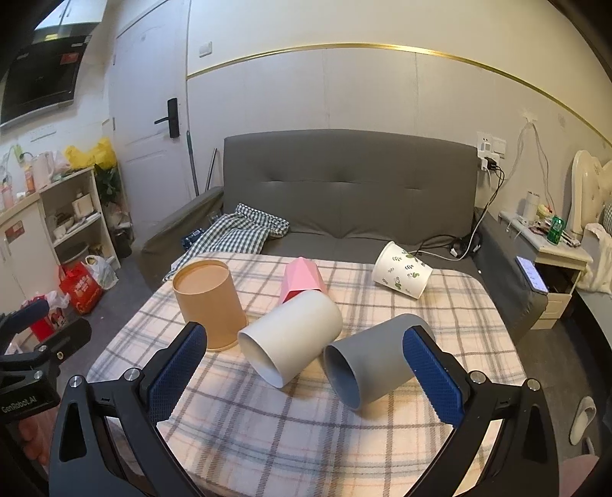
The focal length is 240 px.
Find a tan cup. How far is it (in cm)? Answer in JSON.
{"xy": [210, 301], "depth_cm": 24.0}
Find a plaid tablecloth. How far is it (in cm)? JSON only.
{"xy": [306, 428], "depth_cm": 18.0}
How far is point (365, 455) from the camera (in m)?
0.151
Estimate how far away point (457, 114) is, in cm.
72.7
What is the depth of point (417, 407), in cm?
18.8
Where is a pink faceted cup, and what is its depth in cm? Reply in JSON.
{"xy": [300, 278], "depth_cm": 29.7}
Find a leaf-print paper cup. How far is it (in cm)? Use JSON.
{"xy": [402, 268], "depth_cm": 32.6}
